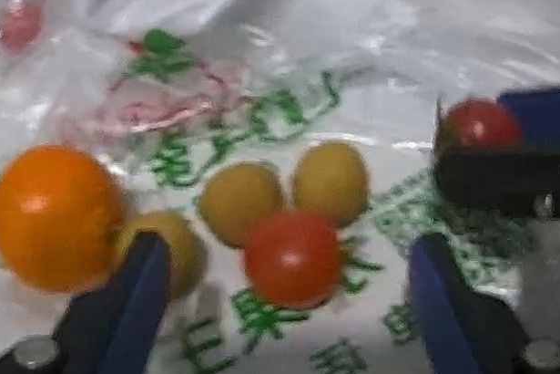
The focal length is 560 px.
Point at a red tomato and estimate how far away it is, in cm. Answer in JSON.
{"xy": [290, 252], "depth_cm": 14.5}
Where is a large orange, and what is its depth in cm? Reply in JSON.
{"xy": [53, 207], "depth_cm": 14.5}
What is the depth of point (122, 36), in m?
0.198
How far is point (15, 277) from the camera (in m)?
0.151
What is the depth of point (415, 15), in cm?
21.1
